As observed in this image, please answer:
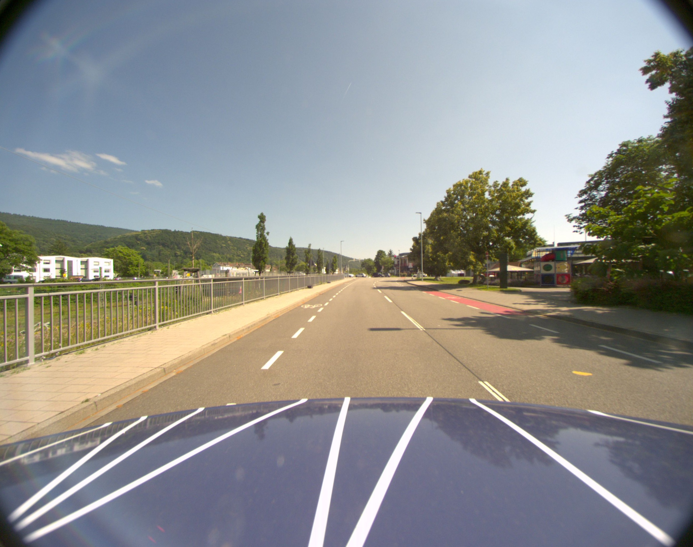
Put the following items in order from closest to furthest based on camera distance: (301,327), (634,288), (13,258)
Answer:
(301,327) → (634,288) → (13,258)

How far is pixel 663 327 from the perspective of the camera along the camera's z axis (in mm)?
6316

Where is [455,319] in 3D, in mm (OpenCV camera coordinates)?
(3792, 1508, 8592)

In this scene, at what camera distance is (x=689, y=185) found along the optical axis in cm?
672

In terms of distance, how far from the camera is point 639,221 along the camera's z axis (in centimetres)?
946

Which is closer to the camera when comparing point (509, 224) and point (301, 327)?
point (301, 327)

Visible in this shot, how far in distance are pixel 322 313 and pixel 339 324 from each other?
8.36 feet

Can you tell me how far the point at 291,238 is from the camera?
24.9 meters

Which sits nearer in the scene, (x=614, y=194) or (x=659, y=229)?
(x=659, y=229)

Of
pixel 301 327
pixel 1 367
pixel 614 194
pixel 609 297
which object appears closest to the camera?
pixel 1 367

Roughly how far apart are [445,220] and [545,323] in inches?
670

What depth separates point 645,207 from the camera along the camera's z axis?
9.46 m

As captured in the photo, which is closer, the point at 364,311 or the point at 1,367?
the point at 1,367

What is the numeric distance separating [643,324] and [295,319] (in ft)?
33.9

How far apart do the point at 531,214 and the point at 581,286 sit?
527 inches

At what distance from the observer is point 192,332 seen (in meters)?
6.61

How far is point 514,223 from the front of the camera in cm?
2124

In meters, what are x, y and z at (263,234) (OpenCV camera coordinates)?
(-6.09, -3.04, 17.49)

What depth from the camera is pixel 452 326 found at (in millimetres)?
7369

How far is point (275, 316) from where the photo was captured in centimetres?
927

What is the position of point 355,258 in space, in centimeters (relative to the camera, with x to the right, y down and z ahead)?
(255, -562, 7797)

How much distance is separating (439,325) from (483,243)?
17.7m

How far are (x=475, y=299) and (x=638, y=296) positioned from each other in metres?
6.49
